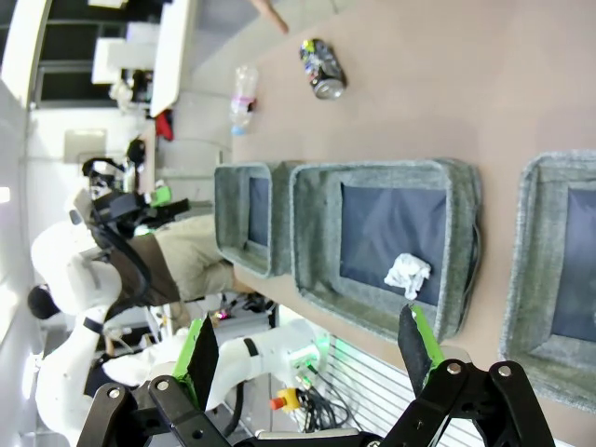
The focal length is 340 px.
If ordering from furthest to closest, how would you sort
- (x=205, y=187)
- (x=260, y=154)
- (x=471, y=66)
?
1. (x=205, y=187)
2. (x=260, y=154)
3. (x=471, y=66)

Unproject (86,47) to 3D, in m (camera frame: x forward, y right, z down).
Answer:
(4.361, -3.514, -3.084)

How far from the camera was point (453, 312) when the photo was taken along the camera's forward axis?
1.199ft

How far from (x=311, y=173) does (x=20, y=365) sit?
15.403 ft

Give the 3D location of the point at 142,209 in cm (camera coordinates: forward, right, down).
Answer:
(50.8, -24.3, -3.3)

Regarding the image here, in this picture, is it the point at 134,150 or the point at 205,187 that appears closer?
the point at 134,150

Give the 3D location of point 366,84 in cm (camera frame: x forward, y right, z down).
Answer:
(50.6, 11.4, -23.4)

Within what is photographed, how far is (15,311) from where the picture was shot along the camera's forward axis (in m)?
3.337

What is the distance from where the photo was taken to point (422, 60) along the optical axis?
1.352ft

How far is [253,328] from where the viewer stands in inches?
105.72

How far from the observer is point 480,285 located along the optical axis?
373 mm

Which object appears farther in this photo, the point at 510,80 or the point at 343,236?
the point at 343,236

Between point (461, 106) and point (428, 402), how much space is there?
0.397 metres

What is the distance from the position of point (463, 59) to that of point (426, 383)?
0.416 meters

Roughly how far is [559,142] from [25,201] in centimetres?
644.8

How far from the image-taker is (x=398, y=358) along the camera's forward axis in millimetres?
493

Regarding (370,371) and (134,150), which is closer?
(370,371)

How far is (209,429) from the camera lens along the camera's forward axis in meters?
0.081

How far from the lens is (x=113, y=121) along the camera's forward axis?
5.090 m

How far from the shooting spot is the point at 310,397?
71.4 cm

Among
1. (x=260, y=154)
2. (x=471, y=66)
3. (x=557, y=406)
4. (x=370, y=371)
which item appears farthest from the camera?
(x=260, y=154)

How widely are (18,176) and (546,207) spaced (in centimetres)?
615.1

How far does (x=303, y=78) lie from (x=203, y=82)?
3.374m
